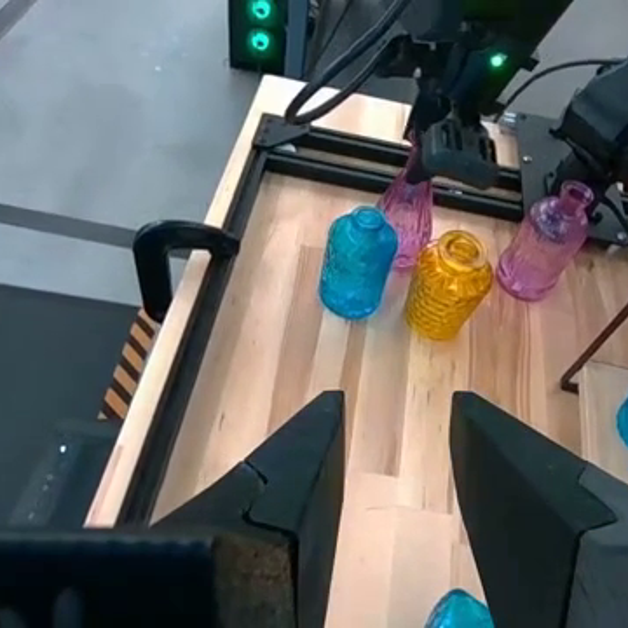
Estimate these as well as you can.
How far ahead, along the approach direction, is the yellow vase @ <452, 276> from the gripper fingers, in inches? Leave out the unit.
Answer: 14.8
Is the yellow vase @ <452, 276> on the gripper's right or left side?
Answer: right
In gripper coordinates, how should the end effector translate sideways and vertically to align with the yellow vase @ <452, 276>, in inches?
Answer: right by 2.9 and down by 3.0
